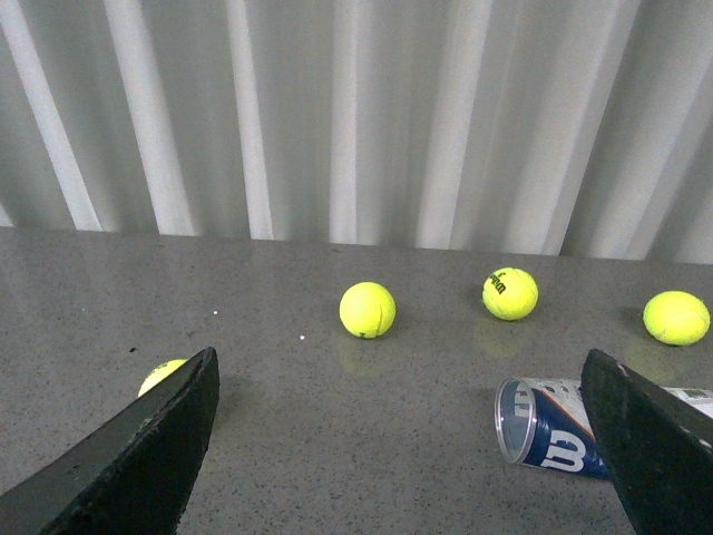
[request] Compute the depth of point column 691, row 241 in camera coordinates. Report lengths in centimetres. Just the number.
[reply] 72.3
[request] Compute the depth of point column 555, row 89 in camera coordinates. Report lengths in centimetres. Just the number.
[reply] 62.0
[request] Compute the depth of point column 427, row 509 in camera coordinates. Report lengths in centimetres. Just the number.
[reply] 35.9
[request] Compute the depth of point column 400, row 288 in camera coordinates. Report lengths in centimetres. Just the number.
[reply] 65.0
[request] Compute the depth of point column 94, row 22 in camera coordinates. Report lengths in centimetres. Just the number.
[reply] 59.8
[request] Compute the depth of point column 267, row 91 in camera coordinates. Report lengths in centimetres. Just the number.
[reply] 62.5
